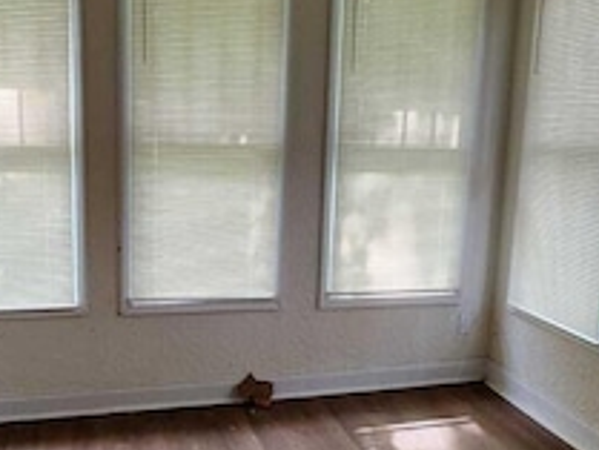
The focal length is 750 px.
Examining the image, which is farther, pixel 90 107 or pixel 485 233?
pixel 485 233

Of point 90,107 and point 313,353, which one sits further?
point 313,353

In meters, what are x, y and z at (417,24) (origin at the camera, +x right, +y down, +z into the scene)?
(0.52, -0.92, 3.55)

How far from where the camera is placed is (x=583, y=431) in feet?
10.6

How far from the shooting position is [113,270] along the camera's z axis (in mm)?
3277

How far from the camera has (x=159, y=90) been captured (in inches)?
126

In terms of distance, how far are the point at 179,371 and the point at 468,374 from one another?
60.7 inches

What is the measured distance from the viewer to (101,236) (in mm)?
3231

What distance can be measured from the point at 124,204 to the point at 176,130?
40 cm

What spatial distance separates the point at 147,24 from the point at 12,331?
1.46 m

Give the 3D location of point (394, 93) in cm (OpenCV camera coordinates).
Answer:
(42, -61, 356)

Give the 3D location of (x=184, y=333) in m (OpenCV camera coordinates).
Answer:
(-0.55, 0.51, 3.46)

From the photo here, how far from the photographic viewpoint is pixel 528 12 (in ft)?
11.8

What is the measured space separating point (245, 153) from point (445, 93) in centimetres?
101

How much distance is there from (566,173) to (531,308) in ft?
2.20

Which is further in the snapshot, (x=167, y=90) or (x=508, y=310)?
(x=508, y=310)

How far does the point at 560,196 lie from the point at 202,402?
1.88 metres

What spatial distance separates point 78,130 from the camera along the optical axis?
10.2ft

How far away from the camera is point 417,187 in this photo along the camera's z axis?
146 inches

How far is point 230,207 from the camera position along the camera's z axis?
135 inches

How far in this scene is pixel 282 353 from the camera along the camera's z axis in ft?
11.9
